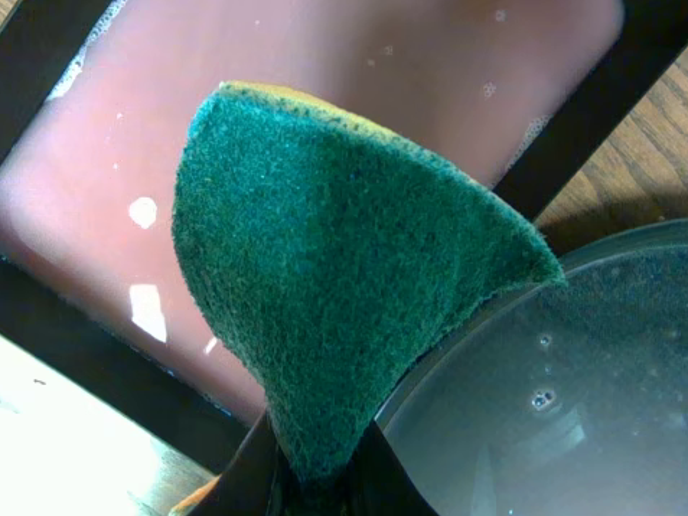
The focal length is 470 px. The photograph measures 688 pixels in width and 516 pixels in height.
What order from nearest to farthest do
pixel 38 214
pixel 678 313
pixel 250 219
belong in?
pixel 250 219 → pixel 38 214 → pixel 678 313

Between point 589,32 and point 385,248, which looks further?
point 589,32

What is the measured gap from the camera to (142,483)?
0.228 meters

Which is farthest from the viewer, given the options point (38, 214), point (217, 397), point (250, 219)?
point (217, 397)

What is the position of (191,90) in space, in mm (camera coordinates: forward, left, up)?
(192, 64, 70)

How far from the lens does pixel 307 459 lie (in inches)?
2.78

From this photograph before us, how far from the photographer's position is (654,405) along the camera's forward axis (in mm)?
252

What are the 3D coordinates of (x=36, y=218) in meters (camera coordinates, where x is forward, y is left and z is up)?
(0.193, 0.133, 0.017)

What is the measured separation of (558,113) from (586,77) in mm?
19

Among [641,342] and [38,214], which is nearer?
[38,214]

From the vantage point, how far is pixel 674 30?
18.3cm

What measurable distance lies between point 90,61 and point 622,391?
11.61 inches

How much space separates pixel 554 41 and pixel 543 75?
0.048ft

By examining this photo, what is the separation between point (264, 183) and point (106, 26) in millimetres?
164

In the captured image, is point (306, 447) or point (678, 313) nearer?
point (306, 447)

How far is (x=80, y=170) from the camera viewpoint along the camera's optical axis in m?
0.192

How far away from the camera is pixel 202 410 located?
0.696ft

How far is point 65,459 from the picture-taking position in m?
0.221

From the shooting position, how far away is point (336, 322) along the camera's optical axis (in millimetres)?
69

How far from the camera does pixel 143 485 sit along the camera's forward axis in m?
0.229

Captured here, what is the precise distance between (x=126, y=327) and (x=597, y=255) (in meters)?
0.222

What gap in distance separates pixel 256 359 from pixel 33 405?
20.4 centimetres

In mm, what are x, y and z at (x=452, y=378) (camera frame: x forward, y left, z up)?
(233, -53, -59)
